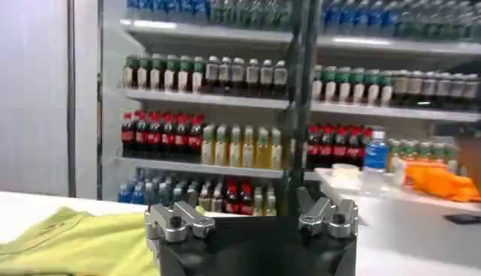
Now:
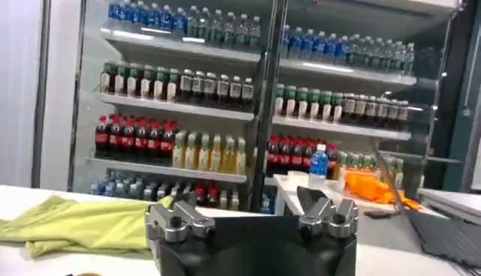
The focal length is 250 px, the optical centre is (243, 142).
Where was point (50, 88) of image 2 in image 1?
[79, 89]
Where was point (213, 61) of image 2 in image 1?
[242, 46]
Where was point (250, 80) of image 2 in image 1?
[283, 63]
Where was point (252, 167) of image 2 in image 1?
[290, 161]
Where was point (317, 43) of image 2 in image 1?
[359, 14]
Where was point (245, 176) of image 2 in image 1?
[281, 171]
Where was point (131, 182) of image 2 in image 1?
[161, 181]
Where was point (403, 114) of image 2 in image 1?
[470, 91]
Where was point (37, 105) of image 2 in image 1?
[68, 106]
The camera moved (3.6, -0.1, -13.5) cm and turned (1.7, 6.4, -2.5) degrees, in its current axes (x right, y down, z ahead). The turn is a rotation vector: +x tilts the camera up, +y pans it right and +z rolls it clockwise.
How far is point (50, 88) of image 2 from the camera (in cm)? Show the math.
Match in image 1: (79, 89)
Lens distortion: small
Without the rotation = (79, 89) rotated by (-1.7, -6.4, 2.5) degrees = (40, 84)
Disparity in x = 40 - 50 = -10 px
Pixels from centre = 40 - 243 = -203 px
Depth = (focal length * move right - pixels from centre * move ahead) / disparity = (250 * 3.6 - (-203) * (-13.5)) / (-10) = (900 - 2740.5) / (-10) = -1840.5 / (-10) = 184.1 cm
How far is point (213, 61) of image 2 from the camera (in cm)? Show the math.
Match in image 1: (242, 46)
Lens distortion: small
Without the rotation = (242, 46) rotated by (-1.7, -6.4, 2.5) degrees = (218, 53)
Disparity in y = 53 - 61 = -8 px, too small to triangulate
Depth by eye ~ 157.3 cm
